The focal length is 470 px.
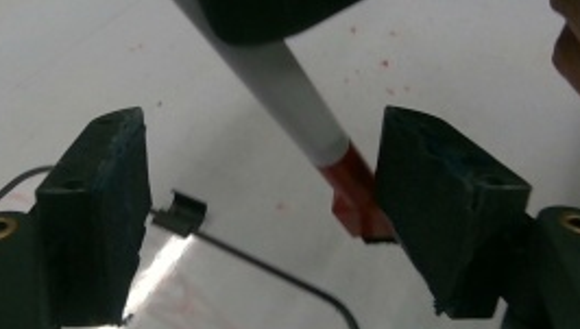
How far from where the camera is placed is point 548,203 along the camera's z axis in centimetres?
23.6

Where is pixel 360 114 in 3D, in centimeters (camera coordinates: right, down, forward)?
(3.8, -2.7, 26.6)

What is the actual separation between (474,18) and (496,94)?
8.9 centimetres

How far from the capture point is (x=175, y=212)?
0.198 m

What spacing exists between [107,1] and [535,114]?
0.281 metres

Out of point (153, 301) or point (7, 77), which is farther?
point (7, 77)

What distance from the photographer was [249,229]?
202mm

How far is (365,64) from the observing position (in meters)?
0.299

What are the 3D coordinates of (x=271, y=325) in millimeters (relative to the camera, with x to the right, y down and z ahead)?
(-7, 59, 171)

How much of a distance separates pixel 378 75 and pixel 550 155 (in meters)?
0.101

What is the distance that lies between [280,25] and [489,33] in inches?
12.48

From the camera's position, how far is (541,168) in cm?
25.3

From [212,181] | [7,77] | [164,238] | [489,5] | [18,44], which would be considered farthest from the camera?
[489,5]

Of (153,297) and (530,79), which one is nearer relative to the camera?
(153,297)

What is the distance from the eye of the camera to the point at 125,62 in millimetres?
274

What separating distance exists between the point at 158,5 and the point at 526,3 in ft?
0.908

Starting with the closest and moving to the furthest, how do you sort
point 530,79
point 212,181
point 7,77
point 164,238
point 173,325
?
point 173,325 < point 164,238 < point 212,181 < point 7,77 < point 530,79

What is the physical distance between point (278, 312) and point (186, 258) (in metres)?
0.042

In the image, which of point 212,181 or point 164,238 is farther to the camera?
point 212,181

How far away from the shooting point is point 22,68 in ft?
0.848

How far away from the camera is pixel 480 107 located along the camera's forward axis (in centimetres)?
28.3

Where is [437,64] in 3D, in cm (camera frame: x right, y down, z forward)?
(9.1, -6.2, 30.8)

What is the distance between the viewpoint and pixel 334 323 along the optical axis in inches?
6.96
